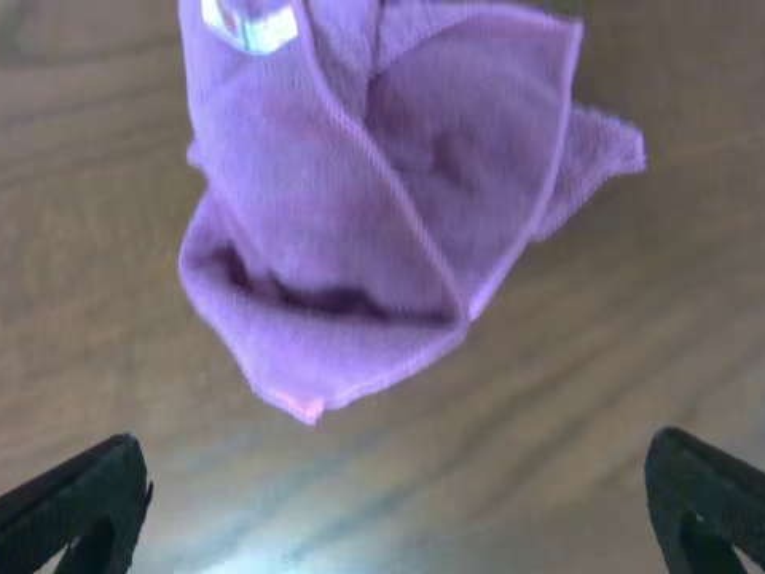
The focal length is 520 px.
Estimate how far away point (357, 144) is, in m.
0.176
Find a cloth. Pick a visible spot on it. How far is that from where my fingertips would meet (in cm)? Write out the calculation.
Where the fingertips would meet: at (384, 474), depth ≈ 9.5 cm
Cloth: at (376, 209), depth ≈ 17.5 cm
Ahead = object depth − fingertip depth = 17.5 − 9.5 = 8.0 cm
Right of the fingertips ≈ -0.3 cm
Down from the fingertips ≈ -6.0 cm
Straight-line distance = √(ahead² + right² + down²) = √(8.0² + (-0.3)² + (-6.0)²) = 10.0 cm
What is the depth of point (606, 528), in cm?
19.8
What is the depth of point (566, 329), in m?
0.207
